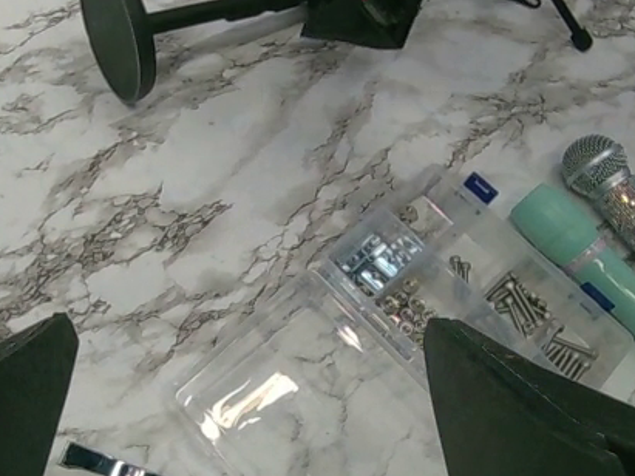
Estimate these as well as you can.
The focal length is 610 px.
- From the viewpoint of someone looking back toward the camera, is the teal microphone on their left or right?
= left
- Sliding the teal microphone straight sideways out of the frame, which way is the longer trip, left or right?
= left
